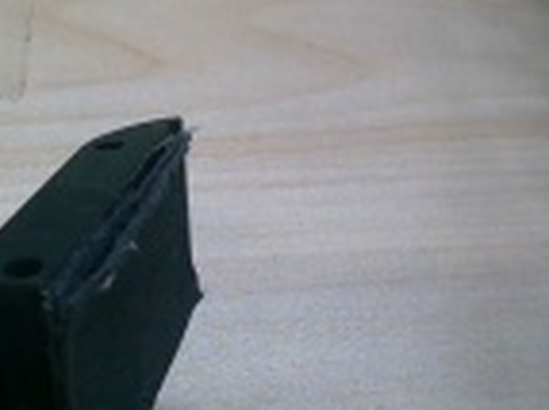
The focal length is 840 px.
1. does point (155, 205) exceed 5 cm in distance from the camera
Yes.
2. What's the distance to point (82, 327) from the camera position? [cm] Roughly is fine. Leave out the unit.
7
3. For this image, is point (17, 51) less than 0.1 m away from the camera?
No.
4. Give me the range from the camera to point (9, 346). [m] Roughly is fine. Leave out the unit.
0.07
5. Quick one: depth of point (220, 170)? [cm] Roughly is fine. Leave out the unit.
15
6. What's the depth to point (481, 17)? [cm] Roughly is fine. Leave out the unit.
19
